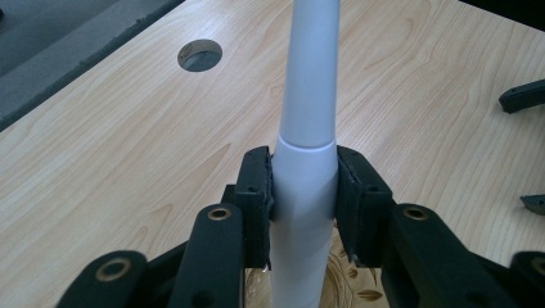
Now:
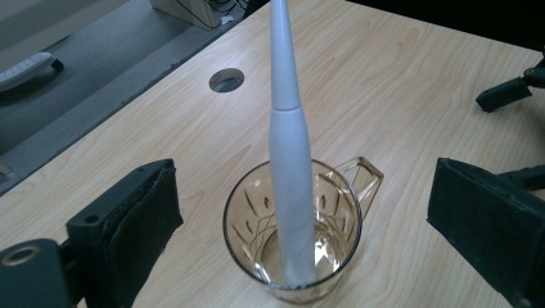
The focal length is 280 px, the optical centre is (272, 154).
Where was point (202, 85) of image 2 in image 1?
[169, 60]
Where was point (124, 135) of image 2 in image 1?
[67, 124]
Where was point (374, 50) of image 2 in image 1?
[380, 26]
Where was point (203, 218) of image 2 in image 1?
[172, 240]
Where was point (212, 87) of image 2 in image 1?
[182, 64]
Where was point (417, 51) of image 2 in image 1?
[429, 31]
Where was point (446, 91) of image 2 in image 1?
[462, 84]
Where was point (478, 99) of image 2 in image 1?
[502, 98]
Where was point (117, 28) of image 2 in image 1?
out of view
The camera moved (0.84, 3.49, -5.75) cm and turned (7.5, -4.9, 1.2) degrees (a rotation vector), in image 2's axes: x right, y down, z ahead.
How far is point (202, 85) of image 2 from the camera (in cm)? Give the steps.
Same point in image 1: (169, 60)
Lens distortion: small
Without the rotation = (169, 60) rotated by (-7.5, 4.9, -1.2) degrees = (197, 103)
Shift in y = 103 - 85 = 18 px
Pixels from centre = 103 - 154 = -51 px
Depth = (focal length * move down - pixels from centre * move ahead) / shift = (280 * 3.49 - (-51) * (-5.75)) / 18 = (977.2 - 293.25) / 18 = 683.95 / 18 = 38.0 cm
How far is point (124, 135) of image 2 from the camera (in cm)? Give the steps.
Same point in image 1: (67, 124)
Lens distortion: small
Without the rotation = (67, 124) rotated by (-7.5, 4.9, -1.2) degrees = (102, 165)
Shift in y = 165 - 135 = 30 px
Pixels from centre = 165 - 154 = 11 px
Depth = (focal length * move down - pixels from centre * move ahead) / shift = (280 * 3.49 - 11 * (-5.75)) / 30 = (977.2 - (-63.25)) / 30 = 1040.45 / 30 = 34.7 cm
